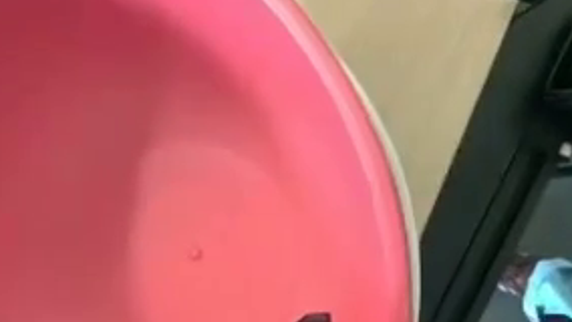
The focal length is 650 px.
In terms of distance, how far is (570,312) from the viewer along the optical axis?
0.752 m

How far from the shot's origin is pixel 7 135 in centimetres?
17.0

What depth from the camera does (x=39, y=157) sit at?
17.3 centimetres

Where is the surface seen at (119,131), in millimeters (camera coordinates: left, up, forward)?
(41, 7, 174)

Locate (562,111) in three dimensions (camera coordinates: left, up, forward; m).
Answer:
(-0.117, 0.021, 0.266)

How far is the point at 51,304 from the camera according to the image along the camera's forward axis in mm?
179

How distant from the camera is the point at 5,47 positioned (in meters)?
0.159

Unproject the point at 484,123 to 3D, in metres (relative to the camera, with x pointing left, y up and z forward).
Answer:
(-0.088, 0.017, 0.282)

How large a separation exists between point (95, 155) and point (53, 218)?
0.020 metres

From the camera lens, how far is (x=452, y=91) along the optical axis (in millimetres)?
235

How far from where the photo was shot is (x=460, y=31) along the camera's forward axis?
9.25 inches

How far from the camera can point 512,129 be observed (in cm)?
28.2

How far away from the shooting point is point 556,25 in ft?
0.917
